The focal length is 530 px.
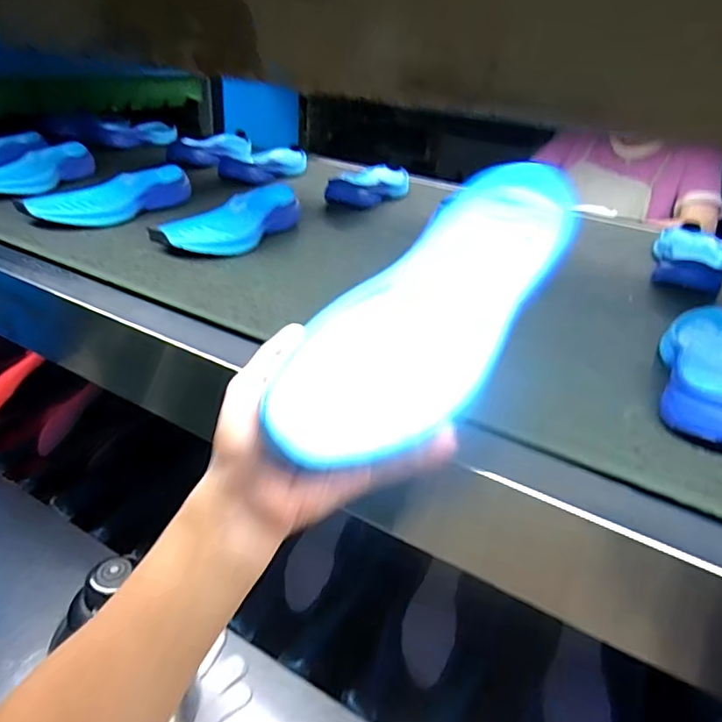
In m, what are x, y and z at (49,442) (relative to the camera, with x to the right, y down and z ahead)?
(-0.545, 0.143, 0.921)

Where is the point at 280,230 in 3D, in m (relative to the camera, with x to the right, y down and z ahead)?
(-0.110, -0.179, 0.720)

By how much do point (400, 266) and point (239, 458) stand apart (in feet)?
0.487

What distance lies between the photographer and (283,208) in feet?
2.380

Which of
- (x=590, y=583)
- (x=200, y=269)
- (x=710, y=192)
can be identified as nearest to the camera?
(x=200, y=269)

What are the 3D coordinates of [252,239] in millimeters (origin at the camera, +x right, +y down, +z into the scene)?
(-138, -154, 667)

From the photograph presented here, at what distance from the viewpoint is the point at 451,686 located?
65.5 cm

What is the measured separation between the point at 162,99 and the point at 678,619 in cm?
130.6

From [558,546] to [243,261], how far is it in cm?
57.4

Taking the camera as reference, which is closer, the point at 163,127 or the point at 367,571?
the point at 367,571

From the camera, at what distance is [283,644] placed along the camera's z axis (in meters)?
0.697

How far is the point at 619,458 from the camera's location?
1.214 feet

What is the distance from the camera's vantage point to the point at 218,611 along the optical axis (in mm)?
265

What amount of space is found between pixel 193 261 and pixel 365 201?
33.8 centimetres

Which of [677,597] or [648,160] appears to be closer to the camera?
[677,597]

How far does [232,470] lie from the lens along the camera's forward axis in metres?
0.272

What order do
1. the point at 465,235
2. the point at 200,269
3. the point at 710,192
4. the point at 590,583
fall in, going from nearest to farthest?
the point at 465,235
the point at 200,269
the point at 590,583
the point at 710,192

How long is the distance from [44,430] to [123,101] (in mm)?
672

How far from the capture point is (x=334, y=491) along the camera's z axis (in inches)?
10.82

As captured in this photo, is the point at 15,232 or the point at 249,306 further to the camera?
the point at 15,232

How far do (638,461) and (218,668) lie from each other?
526mm

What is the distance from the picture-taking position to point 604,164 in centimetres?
128.3

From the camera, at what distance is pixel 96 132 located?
1.054 metres
